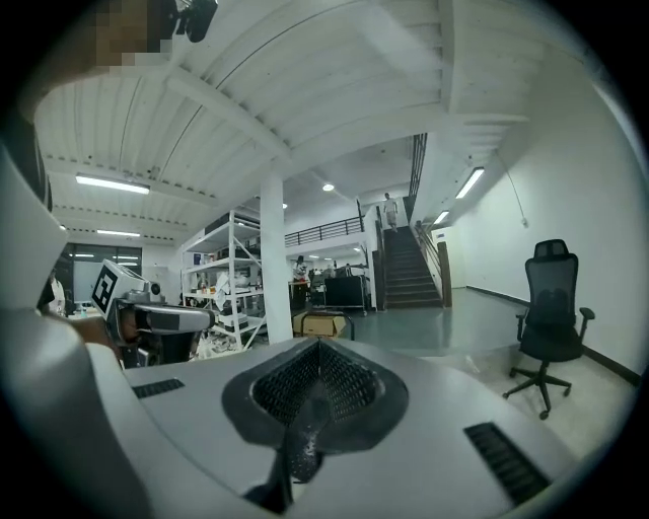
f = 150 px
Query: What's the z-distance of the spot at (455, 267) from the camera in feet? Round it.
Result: 13
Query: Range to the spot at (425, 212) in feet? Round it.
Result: 13
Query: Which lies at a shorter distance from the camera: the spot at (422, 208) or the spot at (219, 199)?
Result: spot at (219, 199)
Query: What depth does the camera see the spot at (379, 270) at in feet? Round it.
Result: 10
